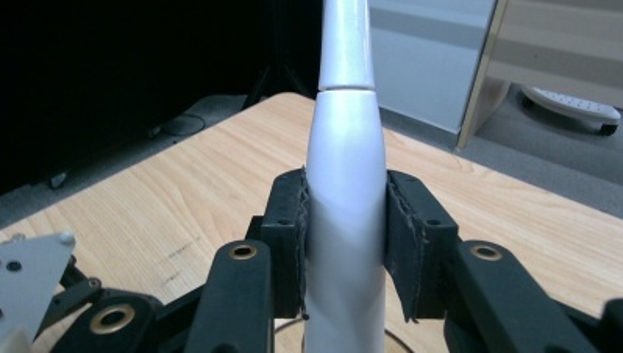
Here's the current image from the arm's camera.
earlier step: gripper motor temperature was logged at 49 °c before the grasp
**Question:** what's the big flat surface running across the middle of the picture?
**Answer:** a light wood table

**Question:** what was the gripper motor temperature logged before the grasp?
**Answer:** it was logged at 49 °c.

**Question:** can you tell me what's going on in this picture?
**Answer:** a black robot gripper is holding a smooth, pale, upright object between its two jaws, above a light wood table with a grey floor behind it.

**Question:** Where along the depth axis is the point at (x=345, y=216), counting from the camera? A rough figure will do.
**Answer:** 9 cm

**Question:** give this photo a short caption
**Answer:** black gripper holding a smooth white object

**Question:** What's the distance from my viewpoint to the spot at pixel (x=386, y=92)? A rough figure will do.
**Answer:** 147 cm

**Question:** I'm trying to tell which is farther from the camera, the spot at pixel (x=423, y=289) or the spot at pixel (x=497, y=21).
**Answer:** the spot at pixel (x=497, y=21)

